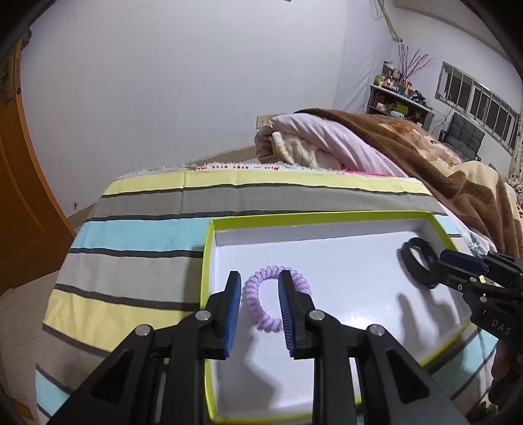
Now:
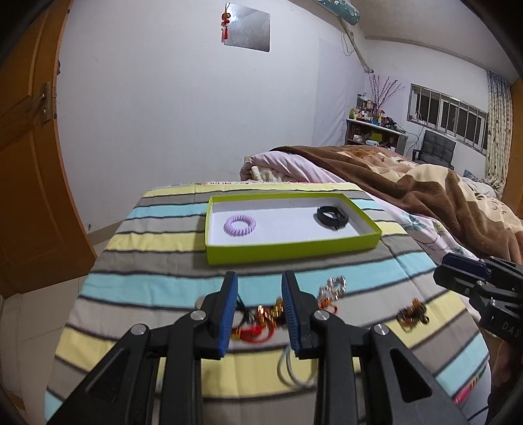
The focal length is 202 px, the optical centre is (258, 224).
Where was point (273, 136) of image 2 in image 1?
[291, 95]
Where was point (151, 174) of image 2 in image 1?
[143, 139]
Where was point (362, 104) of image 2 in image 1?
[387, 72]
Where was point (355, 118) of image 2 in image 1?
[380, 86]
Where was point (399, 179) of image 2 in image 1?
[451, 174]
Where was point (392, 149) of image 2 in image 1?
[419, 125]
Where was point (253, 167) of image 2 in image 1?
[275, 134]
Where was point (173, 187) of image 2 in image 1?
[150, 173]
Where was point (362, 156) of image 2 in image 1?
[403, 133]
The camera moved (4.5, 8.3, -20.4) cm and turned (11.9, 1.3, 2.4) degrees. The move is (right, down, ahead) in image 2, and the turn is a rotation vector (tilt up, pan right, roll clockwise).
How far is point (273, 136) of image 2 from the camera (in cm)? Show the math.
Match in image 1: (291, 95)
Lens distortion: too large to triangulate
Depth ~ 155.8 cm
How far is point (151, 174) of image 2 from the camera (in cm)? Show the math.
Match in image 1: (143, 139)
Lens distortion: too large to triangulate
Depth ~ 112.0 cm
